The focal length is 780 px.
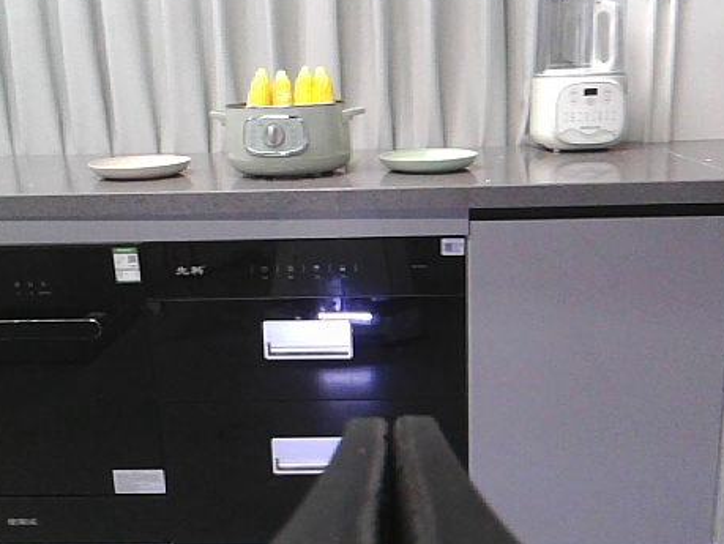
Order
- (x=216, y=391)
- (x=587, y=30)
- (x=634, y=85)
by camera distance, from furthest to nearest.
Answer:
(x=634, y=85) → (x=587, y=30) → (x=216, y=391)

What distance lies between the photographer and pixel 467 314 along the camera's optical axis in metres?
1.39

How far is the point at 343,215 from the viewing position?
1358mm

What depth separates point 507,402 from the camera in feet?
4.70

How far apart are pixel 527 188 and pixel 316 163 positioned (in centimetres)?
39.5

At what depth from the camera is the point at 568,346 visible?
54.78 inches

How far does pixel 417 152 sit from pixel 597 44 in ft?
1.55

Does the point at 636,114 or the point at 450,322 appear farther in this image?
the point at 636,114

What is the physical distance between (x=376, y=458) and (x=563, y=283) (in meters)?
1.31

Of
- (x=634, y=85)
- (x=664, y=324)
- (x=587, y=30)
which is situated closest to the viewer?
(x=664, y=324)

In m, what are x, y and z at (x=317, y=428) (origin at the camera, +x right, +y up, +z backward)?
(-0.083, -0.295, -1.482)

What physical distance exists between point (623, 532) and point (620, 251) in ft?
1.84

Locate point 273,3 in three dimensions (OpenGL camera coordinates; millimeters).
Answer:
(-205, 626, -1852)

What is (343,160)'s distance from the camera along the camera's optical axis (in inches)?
59.23

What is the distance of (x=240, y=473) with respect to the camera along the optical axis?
152.3 cm

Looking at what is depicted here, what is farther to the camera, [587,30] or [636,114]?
[636,114]

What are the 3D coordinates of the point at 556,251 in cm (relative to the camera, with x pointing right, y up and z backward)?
(33.5, 3.5, -134.4)

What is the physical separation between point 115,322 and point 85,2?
89.1 centimetres

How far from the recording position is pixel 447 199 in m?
1.33

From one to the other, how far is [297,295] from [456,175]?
0.37 metres

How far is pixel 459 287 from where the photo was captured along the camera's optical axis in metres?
1.38

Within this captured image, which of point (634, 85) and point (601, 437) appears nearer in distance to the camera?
point (601, 437)

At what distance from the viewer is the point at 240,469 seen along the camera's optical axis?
151.9 centimetres
